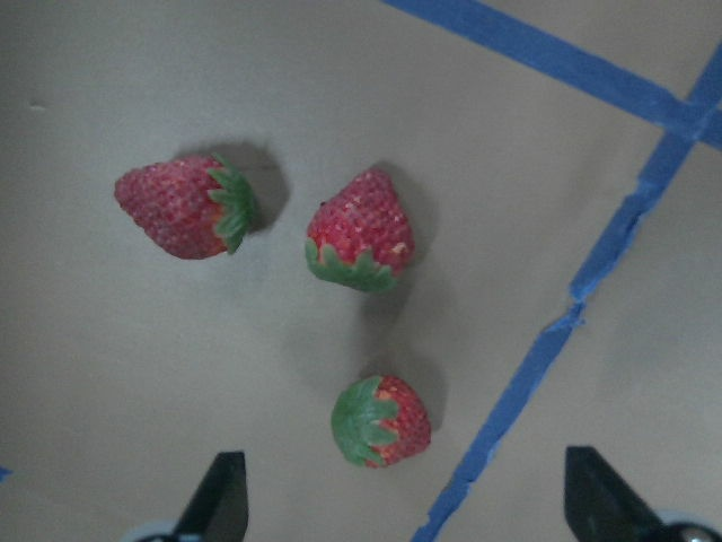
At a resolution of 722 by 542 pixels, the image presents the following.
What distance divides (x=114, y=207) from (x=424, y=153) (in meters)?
0.106

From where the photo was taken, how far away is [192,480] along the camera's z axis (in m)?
0.218

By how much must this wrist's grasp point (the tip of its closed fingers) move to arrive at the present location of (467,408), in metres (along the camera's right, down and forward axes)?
(0.026, -0.008, 0.033)

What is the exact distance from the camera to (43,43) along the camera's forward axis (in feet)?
0.528

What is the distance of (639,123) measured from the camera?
15.3 cm

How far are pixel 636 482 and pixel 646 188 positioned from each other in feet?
0.371

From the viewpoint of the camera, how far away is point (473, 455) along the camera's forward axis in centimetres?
20.0

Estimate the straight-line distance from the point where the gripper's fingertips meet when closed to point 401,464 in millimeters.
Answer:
48

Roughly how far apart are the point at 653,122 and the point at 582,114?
0.81 inches

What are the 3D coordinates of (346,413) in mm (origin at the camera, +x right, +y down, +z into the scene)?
(-5, 47, 175)

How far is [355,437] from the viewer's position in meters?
0.171

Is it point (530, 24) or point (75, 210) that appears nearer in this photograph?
point (530, 24)

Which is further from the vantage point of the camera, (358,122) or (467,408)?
(467,408)

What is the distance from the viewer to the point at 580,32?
0.479 feet

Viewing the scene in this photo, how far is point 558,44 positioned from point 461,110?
0.032 meters

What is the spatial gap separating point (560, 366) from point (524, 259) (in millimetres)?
43

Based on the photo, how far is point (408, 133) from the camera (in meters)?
0.161

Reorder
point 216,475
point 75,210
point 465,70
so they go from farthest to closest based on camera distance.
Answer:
point 75,210 → point 465,70 → point 216,475

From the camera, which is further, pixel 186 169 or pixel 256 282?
pixel 256 282

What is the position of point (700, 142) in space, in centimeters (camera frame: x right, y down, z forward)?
(9.9, -3.8, 15.3)

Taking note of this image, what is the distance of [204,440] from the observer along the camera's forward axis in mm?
210

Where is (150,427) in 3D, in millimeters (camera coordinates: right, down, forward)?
(-85, 62, 210)

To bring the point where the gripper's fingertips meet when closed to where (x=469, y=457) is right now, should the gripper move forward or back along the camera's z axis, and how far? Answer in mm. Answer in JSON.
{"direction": "forward", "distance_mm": 40}

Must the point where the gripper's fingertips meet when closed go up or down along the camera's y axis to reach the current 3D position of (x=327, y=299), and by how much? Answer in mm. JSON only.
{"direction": "up", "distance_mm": 48}

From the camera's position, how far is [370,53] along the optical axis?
0.153 meters

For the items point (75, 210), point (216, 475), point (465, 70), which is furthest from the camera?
point (75, 210)

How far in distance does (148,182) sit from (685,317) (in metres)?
0.174
